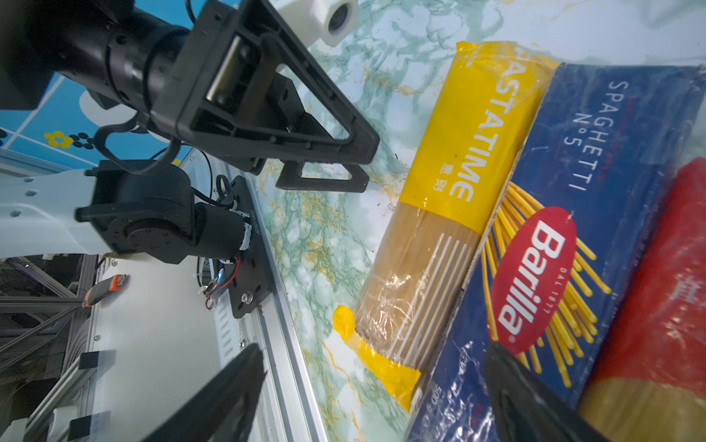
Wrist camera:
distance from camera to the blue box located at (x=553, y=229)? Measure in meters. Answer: Roughly 0.142 meters
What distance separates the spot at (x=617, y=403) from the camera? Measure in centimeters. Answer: Roughly 11.9 centimeters
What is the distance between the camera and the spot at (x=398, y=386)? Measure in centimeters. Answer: Roughly 16.7 centimeters
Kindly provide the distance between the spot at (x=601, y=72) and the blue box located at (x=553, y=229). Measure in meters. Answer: Roughly 0.101 meters
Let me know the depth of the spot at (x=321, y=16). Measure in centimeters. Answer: Roughly 16.4 centimeters
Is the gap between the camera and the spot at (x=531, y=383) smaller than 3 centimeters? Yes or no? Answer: No
